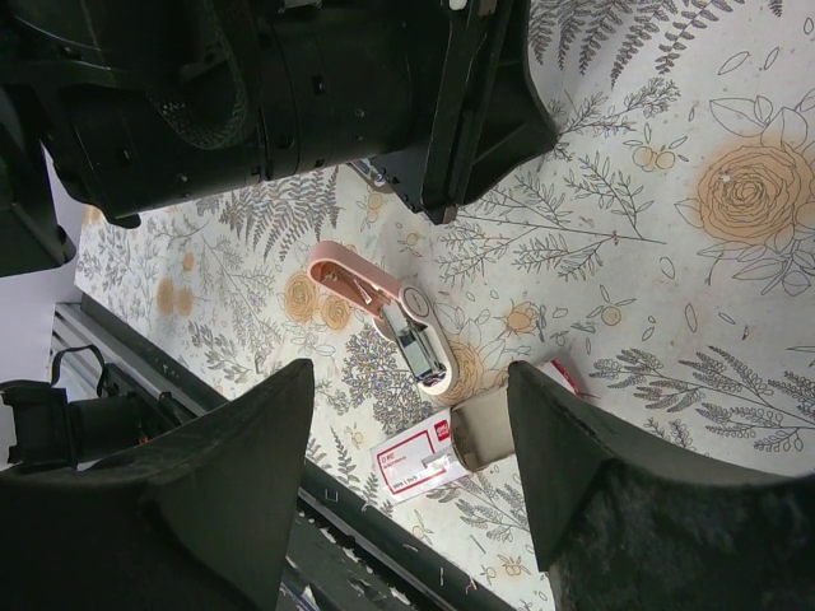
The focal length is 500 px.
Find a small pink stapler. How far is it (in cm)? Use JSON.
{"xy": [400, 311], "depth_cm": 29.5}
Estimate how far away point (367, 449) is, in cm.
33.8
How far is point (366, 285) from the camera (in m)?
0.289
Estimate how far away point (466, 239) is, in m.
0.293
